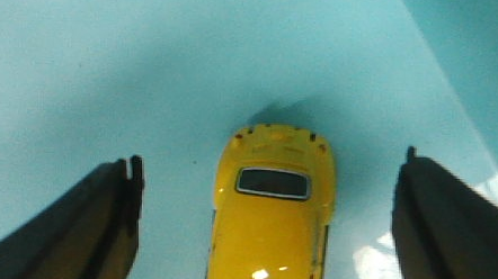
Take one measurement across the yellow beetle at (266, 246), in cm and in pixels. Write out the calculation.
Real span ≈ 4.0 cm
Endpoints: (211, 240), (324, 253)
Span in the image = √((324 - 211)² + (253 - 240)²) = 114 px
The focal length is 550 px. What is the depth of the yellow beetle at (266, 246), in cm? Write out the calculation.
Depth = focal length · real span / span in the image = 550 · 4.0 / 114 = 19.3 cm
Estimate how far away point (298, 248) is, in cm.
19.0
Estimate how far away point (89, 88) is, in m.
0.238
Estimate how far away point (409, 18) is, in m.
0.229
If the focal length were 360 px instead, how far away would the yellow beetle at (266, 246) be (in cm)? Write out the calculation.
Depth = focal length · real span / span in the image = 360 · 4.0 / 114 = 12.6 cm
